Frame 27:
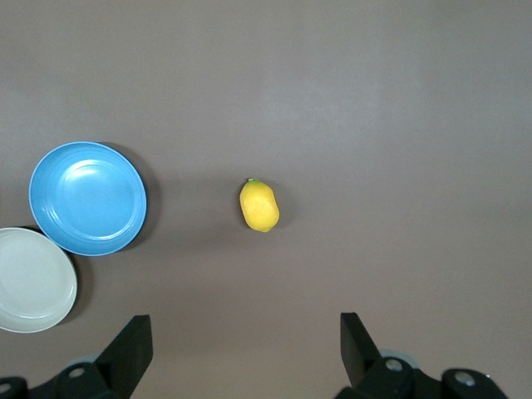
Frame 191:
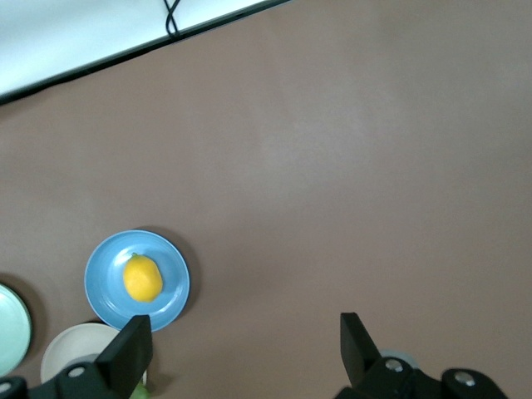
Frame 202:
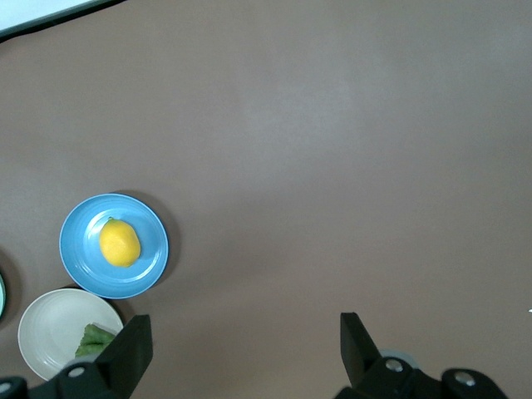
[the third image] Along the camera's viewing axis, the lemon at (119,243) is 21.5 in out.
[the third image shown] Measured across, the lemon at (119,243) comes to 3.1 in.
